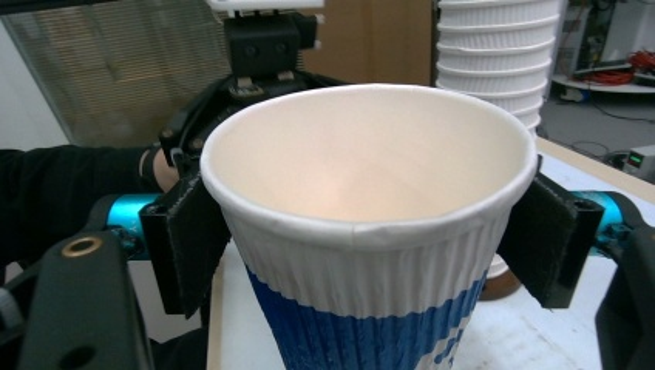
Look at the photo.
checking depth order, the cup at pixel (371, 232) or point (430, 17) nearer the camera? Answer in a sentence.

Pretty sure it's the cup at pixel (371, 232).

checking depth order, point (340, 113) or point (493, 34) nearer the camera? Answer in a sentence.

Pretty sure it's point (340, 113).

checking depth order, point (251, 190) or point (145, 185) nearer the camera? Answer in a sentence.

Pretty sure it's point (251, 190).

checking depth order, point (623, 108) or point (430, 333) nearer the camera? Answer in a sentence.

Pretty sure it's point (430, 333).

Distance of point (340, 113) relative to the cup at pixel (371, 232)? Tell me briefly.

About 60 mm apart.

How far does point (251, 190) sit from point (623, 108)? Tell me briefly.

Roughly 3046 mm.

